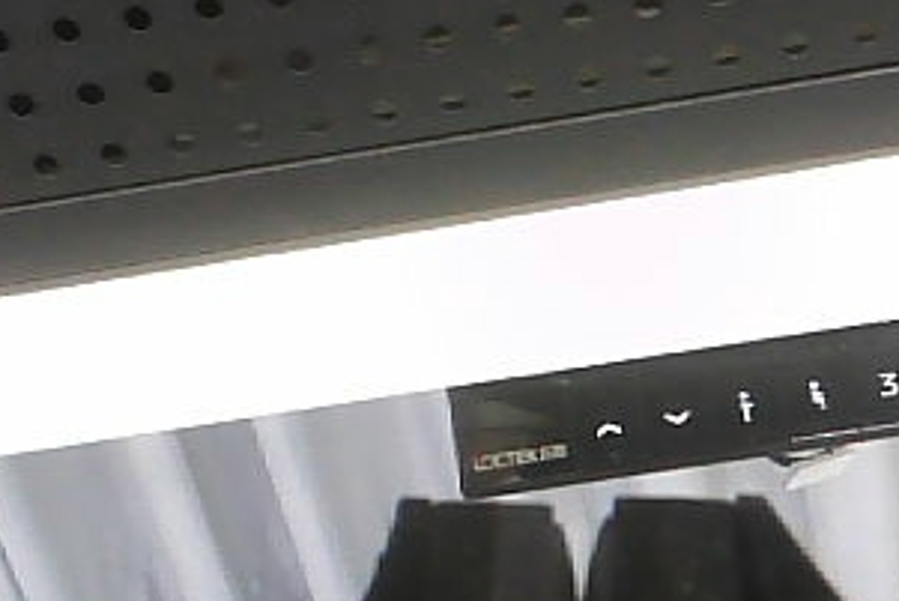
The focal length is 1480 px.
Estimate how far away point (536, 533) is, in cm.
10.9
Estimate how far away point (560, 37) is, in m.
0.332
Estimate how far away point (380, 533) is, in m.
1.298
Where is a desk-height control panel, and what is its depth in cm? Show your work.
Pixel: (736, 414)
Opposite edges: (721, 349), (738, 458)
Apparent span = √((738 − 721)² + (458 − 349)²) = 110 px
Actual span ≈ 2.6 cm
Depth = focal length × actual span ÷ apparent span = 1480 × 2.6 ÷ 110 = 35.0 cm
